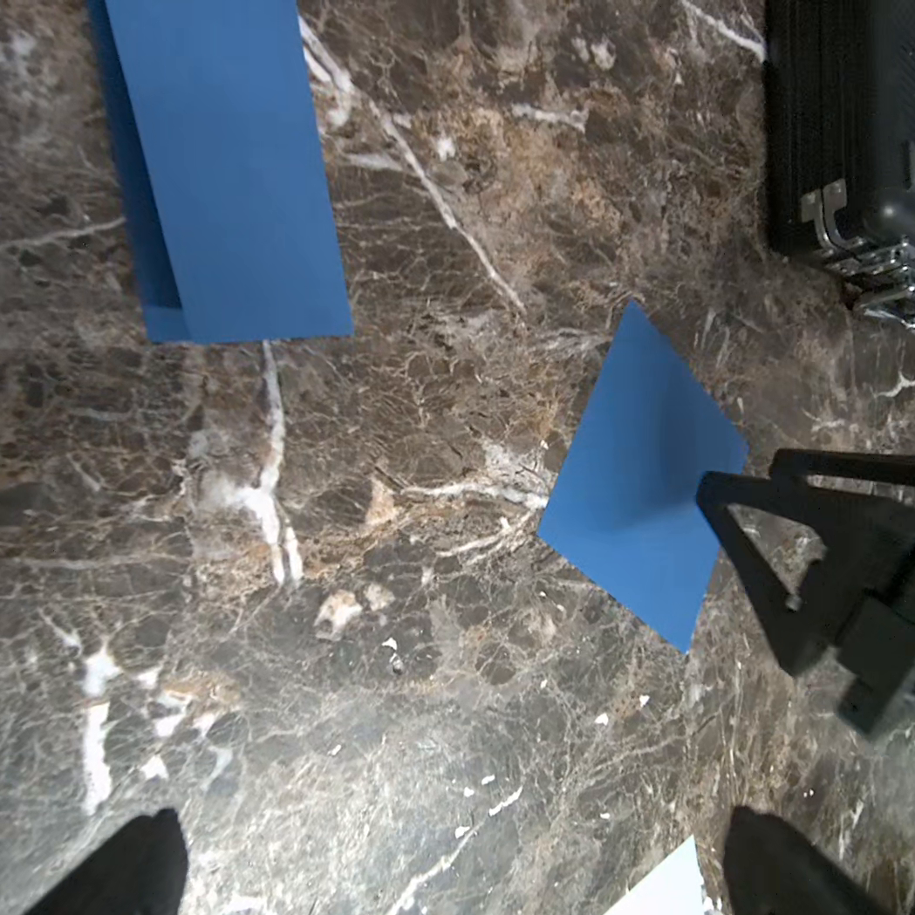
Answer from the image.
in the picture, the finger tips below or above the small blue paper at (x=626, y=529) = Below
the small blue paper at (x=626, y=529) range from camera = 27 centimetres
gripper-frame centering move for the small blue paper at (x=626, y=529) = Right by 8 centimetres, down by 4 centimetres
